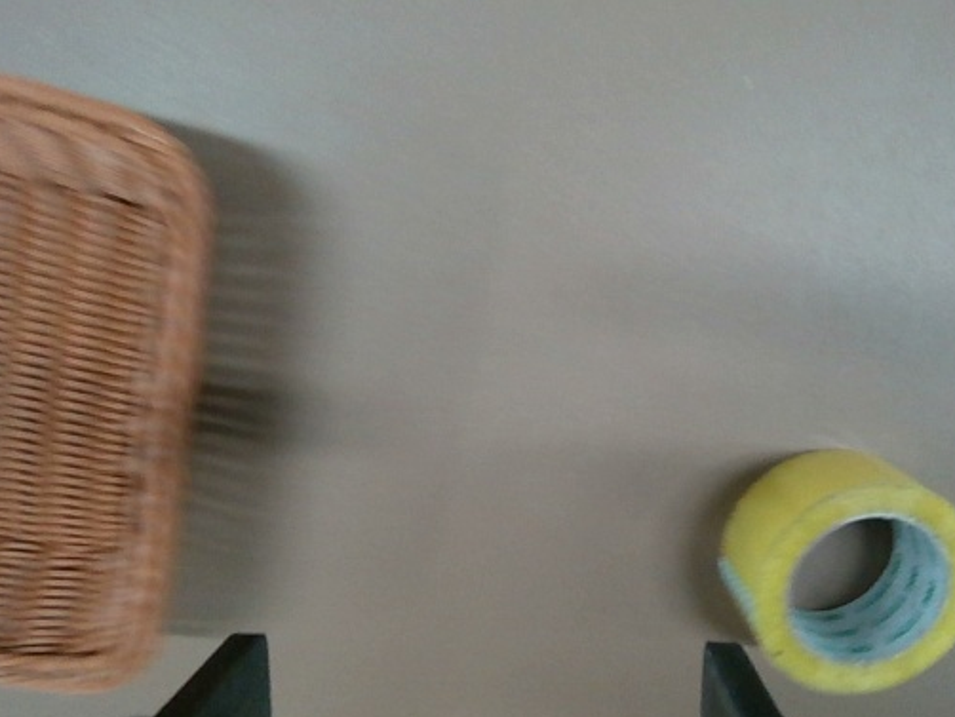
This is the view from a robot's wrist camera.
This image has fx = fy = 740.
The left/right gap between the gripper fingers and the brown basket located at <33, 396> measures 8.7 inches to the left.
Lining my fingers up with the tape located at <851, 571> takes a sideways move of 7.2 inches to the right.
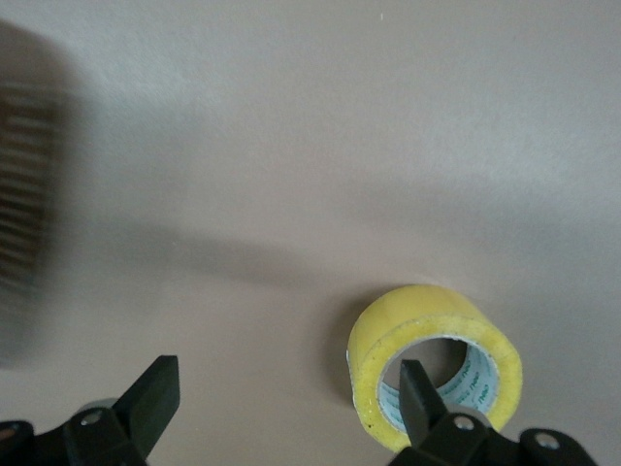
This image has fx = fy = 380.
The left/right gap between the gripper fingers and the tape located at <417, 316> measures 3.0 inches to the right.
